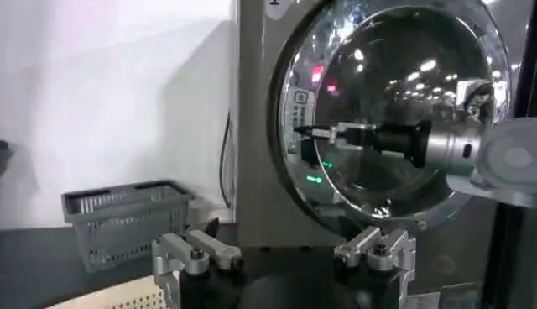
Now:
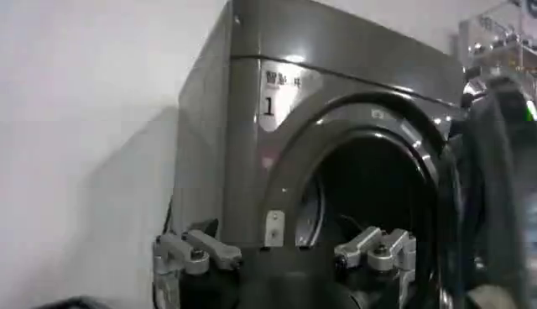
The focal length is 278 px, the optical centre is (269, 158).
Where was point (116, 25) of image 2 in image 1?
out of view
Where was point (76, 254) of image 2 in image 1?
[163, 147]
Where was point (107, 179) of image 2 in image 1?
[179, 89]
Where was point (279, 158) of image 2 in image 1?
[286, 45]
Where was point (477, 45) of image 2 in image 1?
out of view
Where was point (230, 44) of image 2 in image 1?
out of view
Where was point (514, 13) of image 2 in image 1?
out of view
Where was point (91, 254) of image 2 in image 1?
[173, 148]
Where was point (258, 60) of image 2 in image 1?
out of view
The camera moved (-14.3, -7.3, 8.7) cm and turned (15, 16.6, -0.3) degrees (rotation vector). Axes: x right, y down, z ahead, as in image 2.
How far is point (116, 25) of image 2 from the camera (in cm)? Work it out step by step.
Match in image 1: out of view, so can't triangulate
Estimated depth ≈ 106.4 cm
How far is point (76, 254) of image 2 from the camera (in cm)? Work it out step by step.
Match in image 1: (163, 147)
Lens distortion: small
Corrected for the turn = (163, 147) rotated by (-15, -16.6, 0.3) degrees = (51, 225)
Disparity in y = 225 − 254 = -29 px
Pixels from centre = 225 − 158 = 67 px
Depth = (focal length × move down − pixels from centre × move ahead) ÷ disparity = (278 × (-7.3) − 67 × 8.7) ÷ (-29) = (-2029.4 − 582.9) ÷ (-29) = -2612.3 ÷ (-29) = 90.1 cm
